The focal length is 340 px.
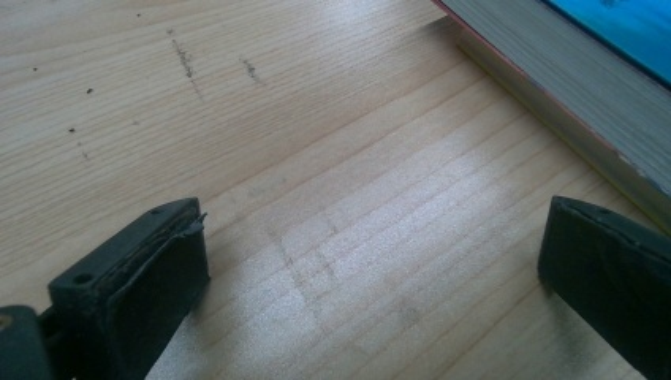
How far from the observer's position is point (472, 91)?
0.412 feet

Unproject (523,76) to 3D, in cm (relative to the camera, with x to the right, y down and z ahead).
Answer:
(6.4, -3.9, 11.6)

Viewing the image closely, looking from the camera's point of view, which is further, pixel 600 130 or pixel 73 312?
pixel 600 130

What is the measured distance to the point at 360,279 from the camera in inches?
3.78

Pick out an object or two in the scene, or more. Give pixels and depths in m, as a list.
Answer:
- tabletop (317,159): 0.113 m

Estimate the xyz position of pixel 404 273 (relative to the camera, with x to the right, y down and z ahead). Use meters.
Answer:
(0.019, 0.023, 0.097)

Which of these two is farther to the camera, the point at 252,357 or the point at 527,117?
the point at 527,117

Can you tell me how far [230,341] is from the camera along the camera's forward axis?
0.089 metres

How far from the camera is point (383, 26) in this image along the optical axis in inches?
5.56

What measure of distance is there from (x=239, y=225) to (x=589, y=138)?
0.366ft

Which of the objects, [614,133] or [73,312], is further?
[614,133]

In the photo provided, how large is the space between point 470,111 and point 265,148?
7.3 centimetres

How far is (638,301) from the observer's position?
0.062 meters

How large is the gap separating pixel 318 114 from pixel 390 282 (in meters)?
0.062

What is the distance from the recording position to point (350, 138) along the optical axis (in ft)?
0.383

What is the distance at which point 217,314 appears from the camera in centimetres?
9.2

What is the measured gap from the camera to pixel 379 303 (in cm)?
9.3

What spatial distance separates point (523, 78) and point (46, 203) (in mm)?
161
